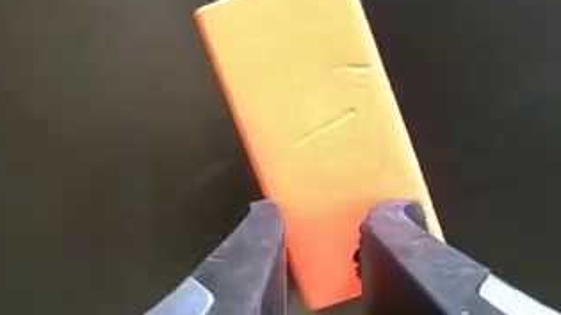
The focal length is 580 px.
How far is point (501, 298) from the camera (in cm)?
6.8
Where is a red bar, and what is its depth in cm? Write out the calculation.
Position in the image: (317, 152)
Edges: (252, 162), (398, 106)
Span in the image = sqrt((398 - 252)^2 + (162 - 106)^2) = 156 px
True span ≈ 2.8 cm
Distance from the camera = focal length * true span / span in the image = 580 * 2.8 / 156 = 10.4 cm
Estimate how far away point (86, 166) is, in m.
0.119
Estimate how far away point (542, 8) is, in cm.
11.0
